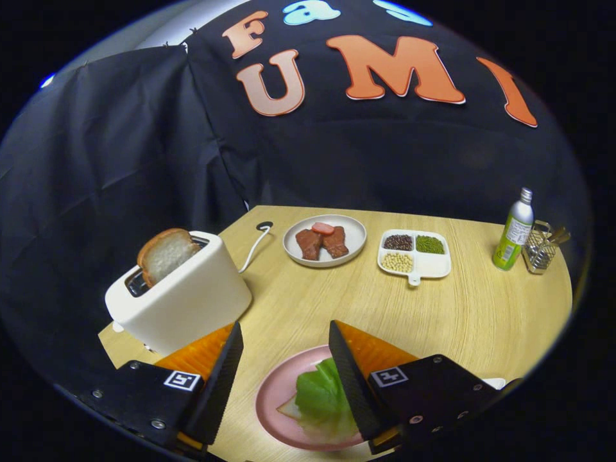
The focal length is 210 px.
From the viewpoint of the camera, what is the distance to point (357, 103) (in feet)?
1.804

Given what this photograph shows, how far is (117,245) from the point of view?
1.917ft

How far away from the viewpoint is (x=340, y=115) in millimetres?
609

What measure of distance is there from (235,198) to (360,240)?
2.572 ft

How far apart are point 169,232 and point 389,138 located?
657 mm

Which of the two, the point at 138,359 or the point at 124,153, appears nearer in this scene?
the point at 138,359

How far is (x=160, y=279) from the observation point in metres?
0.220

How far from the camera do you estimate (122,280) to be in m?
0.222

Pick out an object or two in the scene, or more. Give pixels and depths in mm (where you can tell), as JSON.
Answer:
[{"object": "white rounded toaster", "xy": [183, 295], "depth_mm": 231}, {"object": "grey round plate", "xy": [353, 250], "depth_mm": 476}, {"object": "white divided tray", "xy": [433, 265], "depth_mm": 369}, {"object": "small wire basket", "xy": [541, 253]}, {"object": "round light-wood table", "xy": [446, 308], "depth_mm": 288}, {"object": "pink round plate", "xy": [273, 401]}]

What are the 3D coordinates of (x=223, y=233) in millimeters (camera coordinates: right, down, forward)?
(-297, 7, 703)

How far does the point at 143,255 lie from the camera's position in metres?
0.200

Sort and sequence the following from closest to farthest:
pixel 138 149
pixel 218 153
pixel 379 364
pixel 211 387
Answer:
pixel 211 387
pixel 379 364
pixel 138 149
pixel 218 153

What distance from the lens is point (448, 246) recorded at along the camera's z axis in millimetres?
426

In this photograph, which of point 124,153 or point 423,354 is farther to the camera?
point 124,153

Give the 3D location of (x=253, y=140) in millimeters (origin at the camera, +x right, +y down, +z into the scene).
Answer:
(-247, -492, 888)

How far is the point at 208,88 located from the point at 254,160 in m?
0.547

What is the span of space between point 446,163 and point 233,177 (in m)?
0.952

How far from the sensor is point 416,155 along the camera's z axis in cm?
56.3
